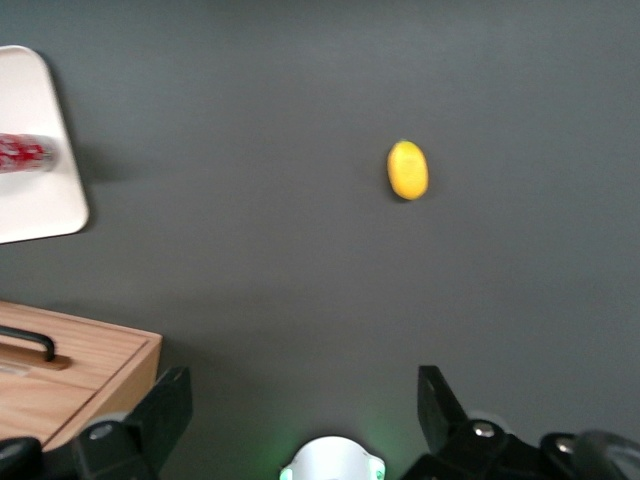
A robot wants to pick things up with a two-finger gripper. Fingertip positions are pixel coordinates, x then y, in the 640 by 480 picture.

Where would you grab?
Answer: [[382, 177], [427, 164]]

